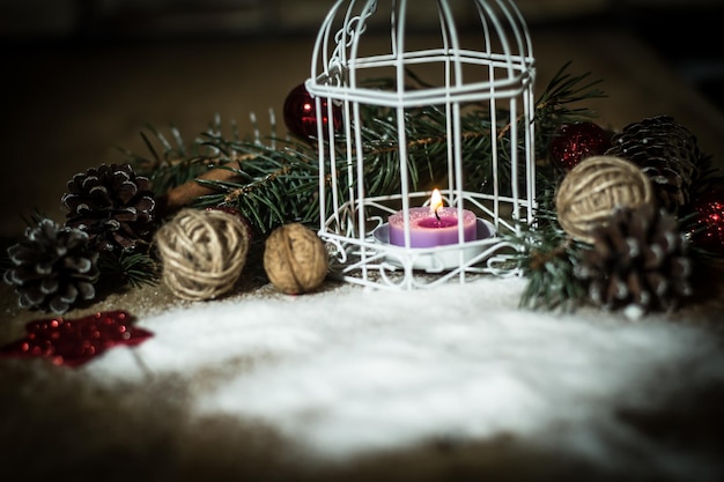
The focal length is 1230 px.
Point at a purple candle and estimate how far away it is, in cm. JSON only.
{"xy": [433, 225], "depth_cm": 57.0}
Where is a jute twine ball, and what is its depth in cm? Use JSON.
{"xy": [598, 193], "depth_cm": 52.2}
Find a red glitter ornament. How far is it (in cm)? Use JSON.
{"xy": [577, 143], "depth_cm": 60.5}
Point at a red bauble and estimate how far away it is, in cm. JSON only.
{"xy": [709, 222], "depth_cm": 58.0}
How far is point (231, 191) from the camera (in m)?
0.607
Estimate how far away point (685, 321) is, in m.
0.513
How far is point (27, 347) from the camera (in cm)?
51.9
